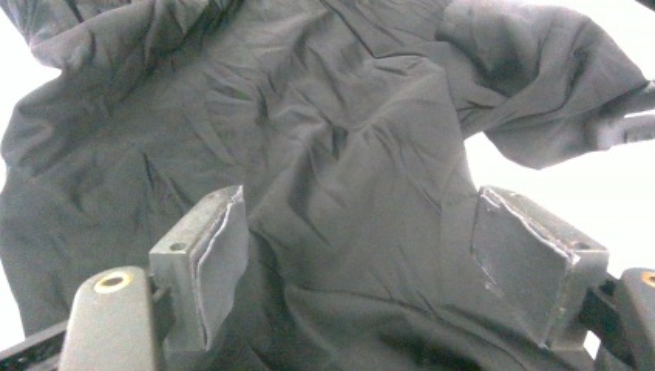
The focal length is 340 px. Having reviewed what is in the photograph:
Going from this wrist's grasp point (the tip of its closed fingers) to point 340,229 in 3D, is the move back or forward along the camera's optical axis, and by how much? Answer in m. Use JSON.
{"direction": "forward", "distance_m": 0.046}

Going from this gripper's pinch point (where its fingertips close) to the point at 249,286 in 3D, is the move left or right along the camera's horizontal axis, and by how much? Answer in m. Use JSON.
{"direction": "left", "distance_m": 0.042}

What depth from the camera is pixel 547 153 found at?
0.679 feet

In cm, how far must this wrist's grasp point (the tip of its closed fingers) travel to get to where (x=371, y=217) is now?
5.5

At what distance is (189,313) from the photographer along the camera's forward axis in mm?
68

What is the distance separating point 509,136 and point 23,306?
251 mm

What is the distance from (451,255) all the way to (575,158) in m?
0.132

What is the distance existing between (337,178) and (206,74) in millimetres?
97

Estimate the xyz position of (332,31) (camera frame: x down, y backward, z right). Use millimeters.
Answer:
(-108, -235, 4)

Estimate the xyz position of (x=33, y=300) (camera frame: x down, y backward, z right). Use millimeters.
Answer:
(42, -121, -107)

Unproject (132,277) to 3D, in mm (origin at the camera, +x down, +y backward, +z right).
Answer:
(18, -64, -38)

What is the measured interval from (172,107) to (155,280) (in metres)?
0.134

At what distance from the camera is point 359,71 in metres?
0.219

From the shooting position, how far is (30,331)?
0.380 ft

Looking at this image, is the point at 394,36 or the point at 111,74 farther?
the point at 394,36

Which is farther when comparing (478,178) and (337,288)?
(478,178)

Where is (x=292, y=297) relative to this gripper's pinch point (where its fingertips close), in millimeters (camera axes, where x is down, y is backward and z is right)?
(39, -26, -24)

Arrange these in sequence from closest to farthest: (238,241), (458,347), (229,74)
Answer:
(238,241) < (458,347) < (229,74)

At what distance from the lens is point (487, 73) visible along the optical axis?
21.5 cm

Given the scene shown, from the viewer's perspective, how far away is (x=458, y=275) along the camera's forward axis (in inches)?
6.22

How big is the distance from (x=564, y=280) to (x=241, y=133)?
151 mm

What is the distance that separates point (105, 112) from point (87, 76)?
0.077 ft

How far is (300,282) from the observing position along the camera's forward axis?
5.65 inches

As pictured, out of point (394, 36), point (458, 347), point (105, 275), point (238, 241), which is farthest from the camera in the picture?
point (394, 36)

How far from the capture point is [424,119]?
18.8 cm

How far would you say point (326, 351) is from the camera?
0.132 m
